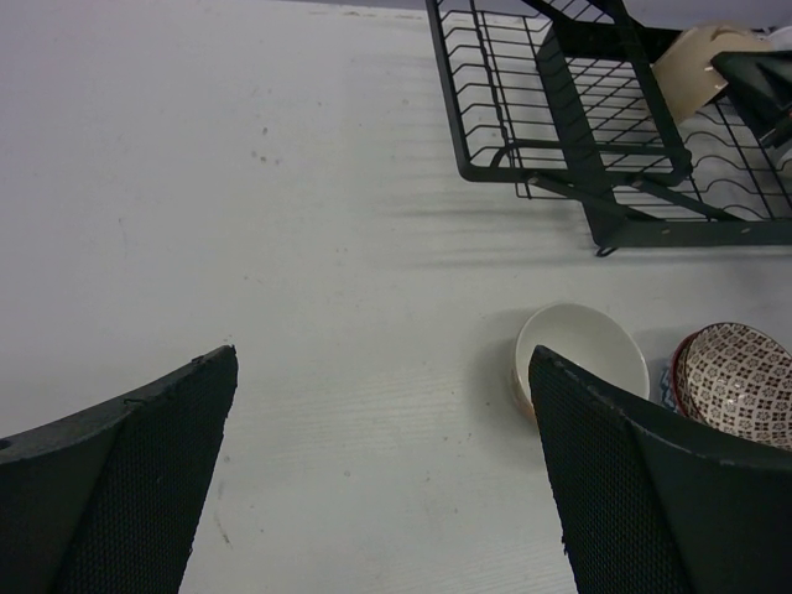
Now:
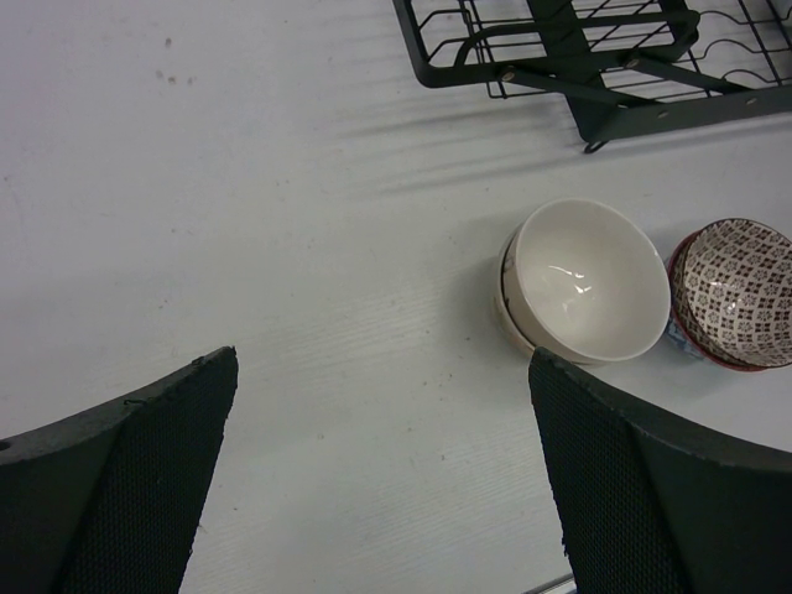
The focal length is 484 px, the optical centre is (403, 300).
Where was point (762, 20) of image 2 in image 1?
[760, 169]
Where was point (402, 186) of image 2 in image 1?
[442, 265]
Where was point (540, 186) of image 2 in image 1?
[561, 279]
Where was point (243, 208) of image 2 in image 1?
[305, 266]
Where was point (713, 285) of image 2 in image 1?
[715, 383]
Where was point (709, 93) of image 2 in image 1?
[710, 219]
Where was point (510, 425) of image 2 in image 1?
[521, 488]
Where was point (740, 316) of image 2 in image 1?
[741, 414]
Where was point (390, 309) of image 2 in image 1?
[421, 368]
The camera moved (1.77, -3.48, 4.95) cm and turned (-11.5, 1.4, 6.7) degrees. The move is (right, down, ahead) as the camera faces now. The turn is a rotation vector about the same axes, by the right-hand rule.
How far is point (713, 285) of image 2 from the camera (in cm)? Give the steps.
In image 1: (715, 383)
Lens distortion: small
Corrected for the turn = (715, 383) rotated by (11.5, -1.4, -6.7) degrees = (698, 249)
Disparity in y = 249 − 285 = -36 px
Pixels from centre = 249 − 300 = -51 px
Depth = (focal length × move down − pixels from centre × move ahead) ÷ disparity = (484 × (-3.48) − (-51) × 4.95) ÷ (-36) = (-1684.32 − (-252.45)) ÷ (-36) = -1431.87 ÷ (-36) = 39.8 cm
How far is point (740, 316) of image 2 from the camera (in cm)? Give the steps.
In image 1: (741, 414)
Lens distortion: small
Corrected for the turn = (741, 414) rotated by (11.5, -1.4, -6.7) degrees = (723, 276)
Disparity in y = 276 − 316 = -40 px
Pixels from centre = 276 − 300 = -24 px
Depth = (focal length × move down − pixels from centre × move ahead) ÷ disparity = (484 × (-3.48) − (-24) × 4.95) ÷ (-40) = (-1684.32 − (-118.8)) ÷ (-40) = -1565.52 ÷ (-40) = 39.1 cm
